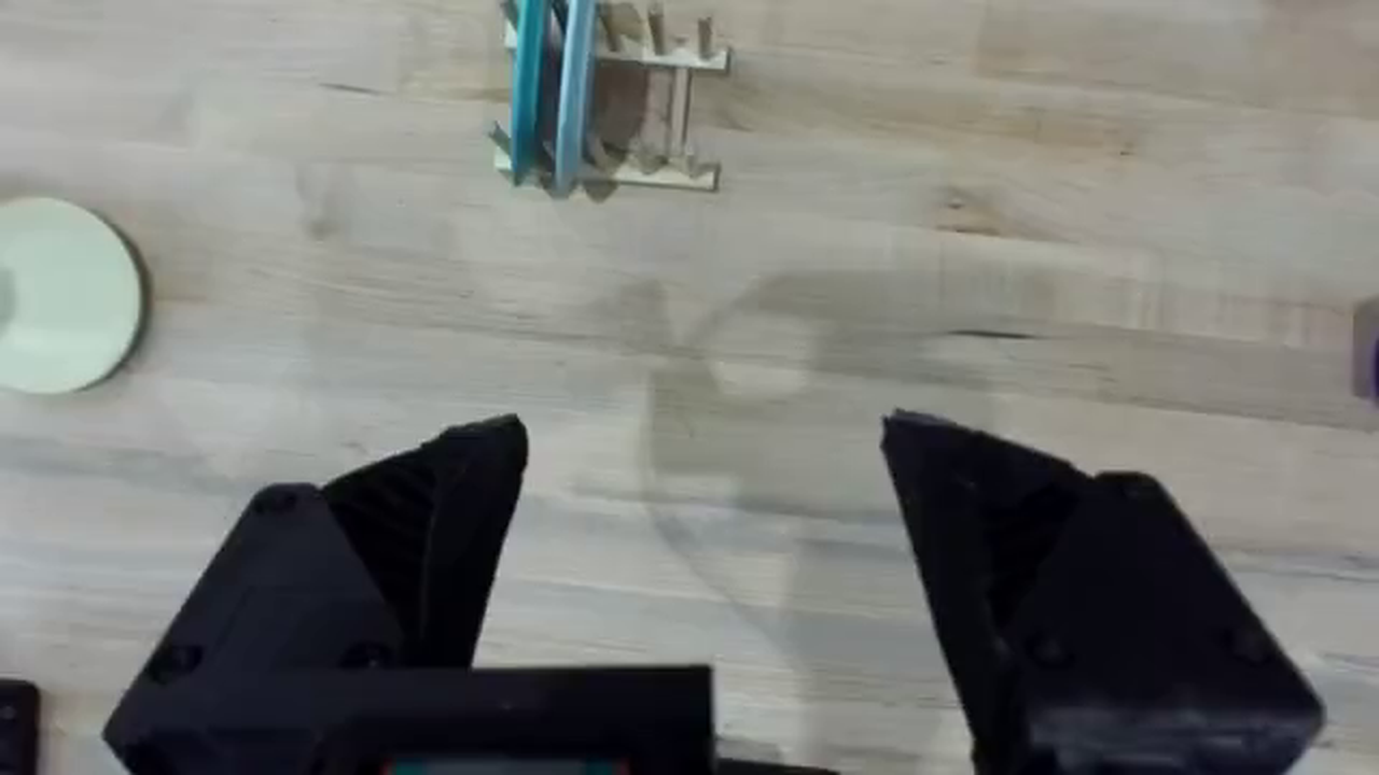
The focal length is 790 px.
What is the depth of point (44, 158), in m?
0.467
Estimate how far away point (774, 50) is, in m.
0.462
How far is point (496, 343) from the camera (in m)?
0.472
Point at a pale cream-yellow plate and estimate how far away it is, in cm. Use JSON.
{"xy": [70, 272], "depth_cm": 46.9}
